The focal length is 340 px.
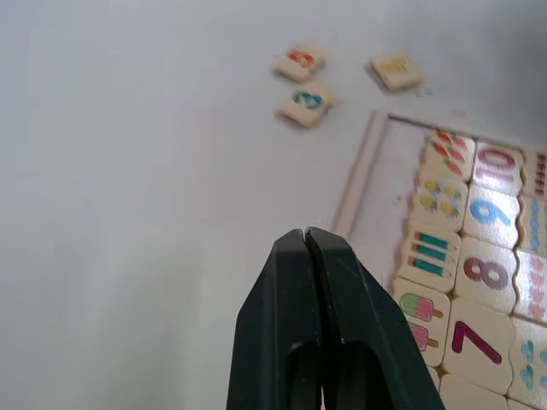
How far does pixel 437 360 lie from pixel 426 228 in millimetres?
67

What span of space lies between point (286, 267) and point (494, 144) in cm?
20.6

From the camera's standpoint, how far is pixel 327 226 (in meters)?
0.188

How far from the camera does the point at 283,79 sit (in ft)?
0.828

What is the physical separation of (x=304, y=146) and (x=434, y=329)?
0.127 meters

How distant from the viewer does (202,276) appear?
6.85 inches

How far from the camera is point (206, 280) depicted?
173 mm

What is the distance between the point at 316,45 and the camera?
10.73 inches

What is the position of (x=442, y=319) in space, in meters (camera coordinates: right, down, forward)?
(0.079, 0.053, 0.157)

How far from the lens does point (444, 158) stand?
0.207m

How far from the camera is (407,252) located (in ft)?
0.574

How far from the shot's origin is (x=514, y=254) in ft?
0.564

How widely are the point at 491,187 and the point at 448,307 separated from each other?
8.1 cm

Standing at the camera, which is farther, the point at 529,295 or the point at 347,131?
the point at 347,131

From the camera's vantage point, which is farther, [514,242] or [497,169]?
[497,169]

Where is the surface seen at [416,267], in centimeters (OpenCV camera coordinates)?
(7.2, 3.2, 17.0)

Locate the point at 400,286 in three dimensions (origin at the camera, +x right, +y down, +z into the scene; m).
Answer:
(0.062, 0.040, 0.166)

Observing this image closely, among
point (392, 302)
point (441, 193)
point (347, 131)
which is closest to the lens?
point (392, 302)

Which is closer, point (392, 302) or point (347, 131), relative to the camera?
point (392, 302)

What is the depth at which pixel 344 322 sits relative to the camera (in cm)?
6.1

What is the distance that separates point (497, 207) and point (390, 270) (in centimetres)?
7.5

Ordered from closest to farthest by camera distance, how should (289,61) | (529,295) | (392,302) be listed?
(392,302) → (529,295) → (289,61)

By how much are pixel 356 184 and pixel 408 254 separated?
52 millimetres
